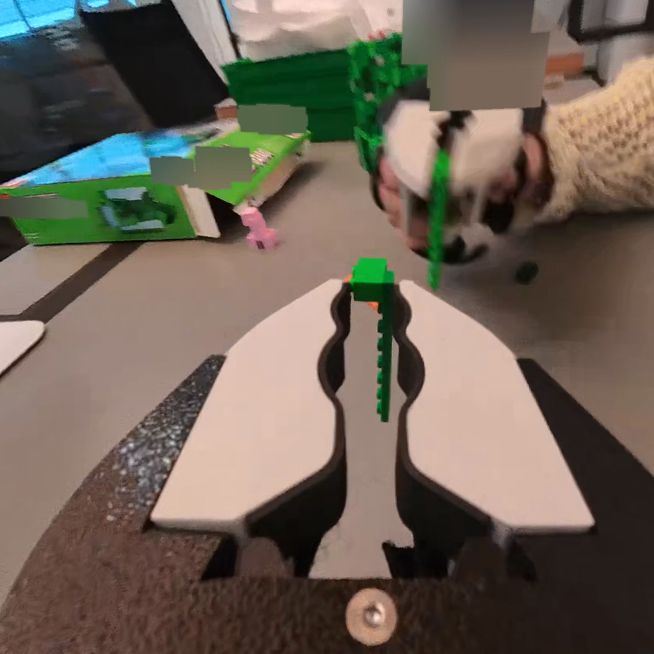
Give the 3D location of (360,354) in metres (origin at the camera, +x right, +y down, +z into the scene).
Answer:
(0.024, 0.018, 0.284)

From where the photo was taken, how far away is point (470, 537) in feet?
0.215

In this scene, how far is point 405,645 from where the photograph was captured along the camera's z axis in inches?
1.87

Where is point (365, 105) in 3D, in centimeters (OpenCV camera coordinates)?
(4.7, -24.9, 47.6)

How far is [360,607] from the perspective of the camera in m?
0.052

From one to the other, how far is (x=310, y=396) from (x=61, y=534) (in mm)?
43

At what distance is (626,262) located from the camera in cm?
29.1

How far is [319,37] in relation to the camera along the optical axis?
1.925 ft

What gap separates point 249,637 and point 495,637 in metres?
0.027

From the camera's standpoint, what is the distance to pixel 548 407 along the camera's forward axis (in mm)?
79

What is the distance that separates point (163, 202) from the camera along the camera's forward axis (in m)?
0.475

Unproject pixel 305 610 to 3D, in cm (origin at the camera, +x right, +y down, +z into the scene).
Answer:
(-0.2, 3.3, 5.1)

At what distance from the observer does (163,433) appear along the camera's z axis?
0.262 feet

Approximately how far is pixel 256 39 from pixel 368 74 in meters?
0.270

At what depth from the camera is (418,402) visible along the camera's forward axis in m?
0.082
